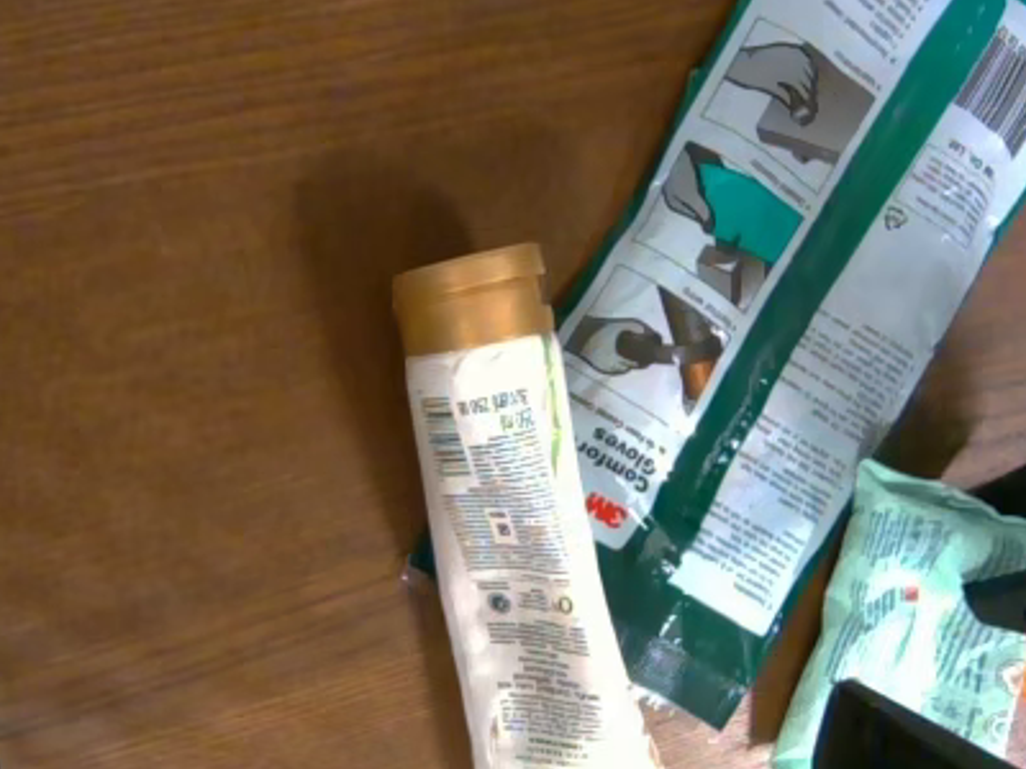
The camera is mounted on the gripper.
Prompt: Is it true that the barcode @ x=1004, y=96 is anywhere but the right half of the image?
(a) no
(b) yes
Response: a

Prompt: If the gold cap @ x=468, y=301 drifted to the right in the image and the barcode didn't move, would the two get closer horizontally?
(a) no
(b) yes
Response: b

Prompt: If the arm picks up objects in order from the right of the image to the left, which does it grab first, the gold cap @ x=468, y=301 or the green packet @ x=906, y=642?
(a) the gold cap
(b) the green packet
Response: b

